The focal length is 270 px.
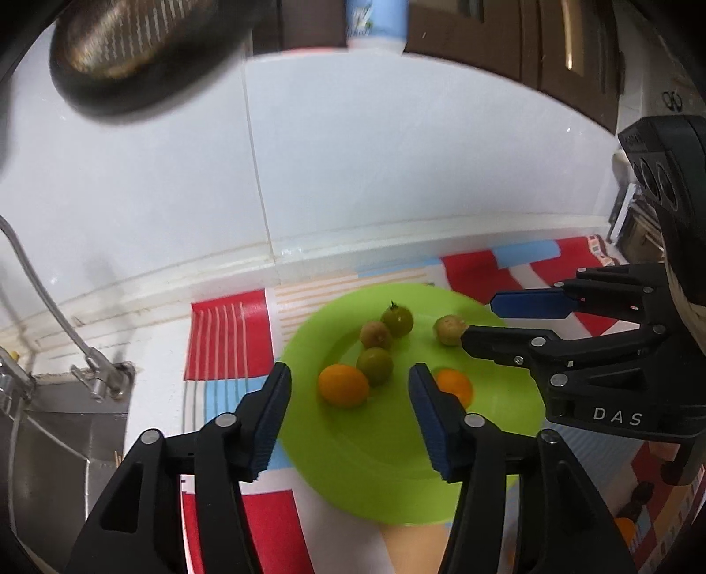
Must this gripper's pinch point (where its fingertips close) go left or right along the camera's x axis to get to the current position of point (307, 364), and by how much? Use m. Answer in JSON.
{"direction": "left", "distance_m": 0.034}

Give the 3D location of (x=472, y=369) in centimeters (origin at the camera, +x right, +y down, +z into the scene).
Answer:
(10.6, 6.0, 21.2)

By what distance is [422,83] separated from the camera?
0.612 feet

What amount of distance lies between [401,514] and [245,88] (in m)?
0.325

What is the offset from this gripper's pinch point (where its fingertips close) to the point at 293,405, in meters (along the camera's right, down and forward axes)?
(-0.041, 0.042, 0.053)

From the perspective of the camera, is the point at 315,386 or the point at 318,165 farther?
the point at 318,165

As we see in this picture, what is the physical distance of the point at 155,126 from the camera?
151 millimetres

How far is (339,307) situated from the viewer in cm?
25.0

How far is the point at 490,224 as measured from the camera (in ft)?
1.036

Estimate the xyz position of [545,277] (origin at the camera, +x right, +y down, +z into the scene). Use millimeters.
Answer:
(276, -32, 310)

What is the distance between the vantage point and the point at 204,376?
8.14 inches

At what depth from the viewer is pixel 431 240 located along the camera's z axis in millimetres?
299

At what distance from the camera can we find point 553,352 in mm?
86

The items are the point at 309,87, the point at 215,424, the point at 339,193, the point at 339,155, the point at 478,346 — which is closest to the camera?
the point at 215,424

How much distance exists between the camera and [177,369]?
0.224 m

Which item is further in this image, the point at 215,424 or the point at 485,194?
the point at 485,194

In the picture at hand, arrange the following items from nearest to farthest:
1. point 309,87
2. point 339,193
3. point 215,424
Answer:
1. point 215,424
2. point 309,87
3. point 339,193

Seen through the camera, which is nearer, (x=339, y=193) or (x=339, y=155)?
(x=339, y=155)

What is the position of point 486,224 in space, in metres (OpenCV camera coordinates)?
(0.180, -0.099, 0.315)

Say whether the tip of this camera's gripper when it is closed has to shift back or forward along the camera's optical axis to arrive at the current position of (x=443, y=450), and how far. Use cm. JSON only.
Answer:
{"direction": "back", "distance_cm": 6.4}

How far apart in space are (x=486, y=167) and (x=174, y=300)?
1.278 ft

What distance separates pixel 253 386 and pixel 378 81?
28.7cm

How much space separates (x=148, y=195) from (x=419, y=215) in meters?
0.288

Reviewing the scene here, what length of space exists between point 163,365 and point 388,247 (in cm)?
27.4

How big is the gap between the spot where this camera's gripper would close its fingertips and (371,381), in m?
0.077

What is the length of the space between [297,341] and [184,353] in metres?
0.129

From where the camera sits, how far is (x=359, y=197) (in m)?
0.259
